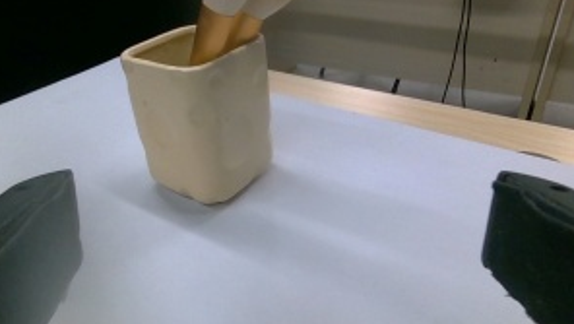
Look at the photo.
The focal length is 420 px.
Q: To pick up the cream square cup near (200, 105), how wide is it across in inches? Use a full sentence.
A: The width of the cream square cup near (200, 105) is 3.8 inches.
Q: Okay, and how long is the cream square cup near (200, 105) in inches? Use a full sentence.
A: Measured along its longest side, the cream square cup near (200, 105) is about 5.5 inches.
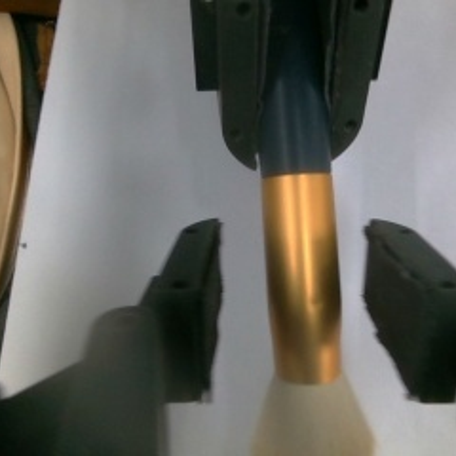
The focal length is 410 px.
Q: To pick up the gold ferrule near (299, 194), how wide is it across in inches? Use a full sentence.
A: The width of the gold ferrule near (299, 194) is 0.6 inches.
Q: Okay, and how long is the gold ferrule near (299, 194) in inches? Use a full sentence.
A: Measured along its longest side, the gold ferrule near (299, 194) is about 1.7 inches.
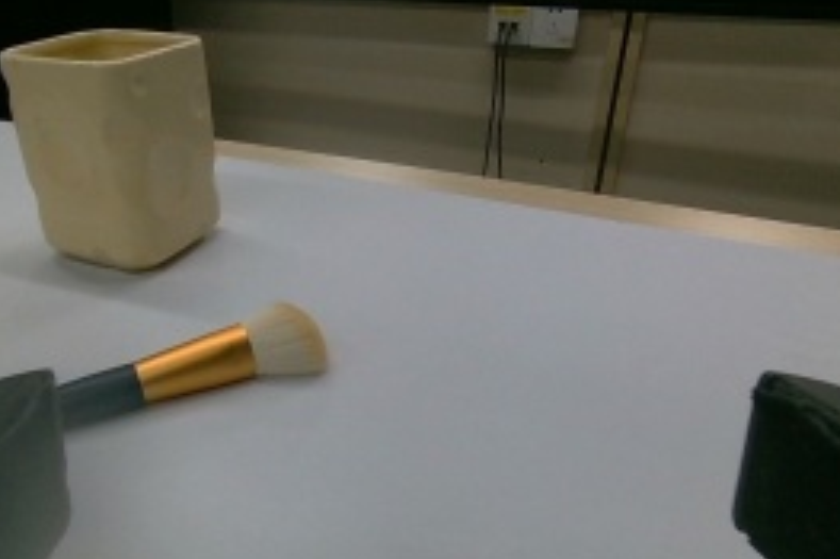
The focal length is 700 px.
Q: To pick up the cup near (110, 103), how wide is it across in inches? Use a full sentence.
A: The width of the cup near (110, 103) is 3.7 inches.
